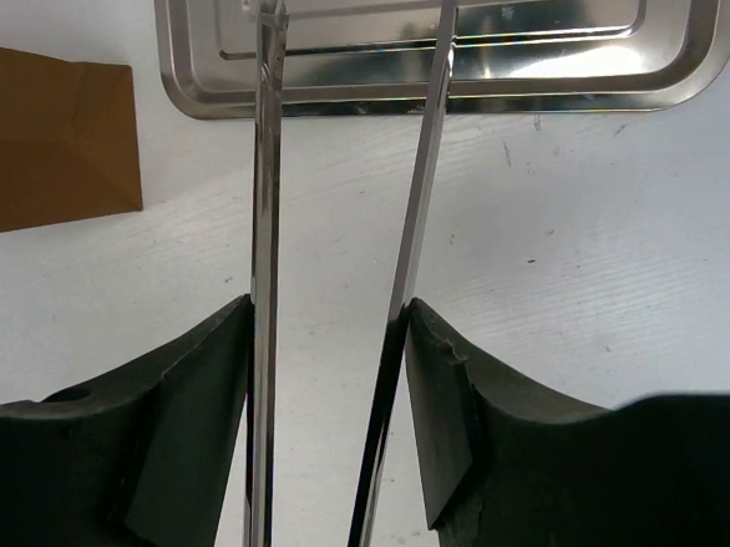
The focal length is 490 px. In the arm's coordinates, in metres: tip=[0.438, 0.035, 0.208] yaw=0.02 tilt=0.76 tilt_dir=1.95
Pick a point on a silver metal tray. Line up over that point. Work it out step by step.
Silver metal tray: at (567, 29)
Going straight down, the gripper lands at: (432, 230)
Offset right in the image ~ 0.074 m
Offset up in the image ~ 0.121 m
Image right, in the arm's axes = (cos(yaw), sin(yaw)) = (cos(0.02), sin(0.02)) = (1.000, 0.020)
Image up, in the arm's axes = (-sin(yaw), cos(yaw)) = (-0.020, 1.000)
Move = offset right * image right + offset up * image up = 0.074 * (1.000, 0.020) + 0.121 * (-0.020, 1.000) = (0.072, 0.122) m
Target = tip + move = (0.438, 0.035) + (0.072, 0.122) = (0.510, 0.157) m
Length of the move = sqrt(0.072**2 + 0.122**2) = 0.142 m
Lined up to begin with (within 0.02 m)? 0.142 >= 0.02, so no
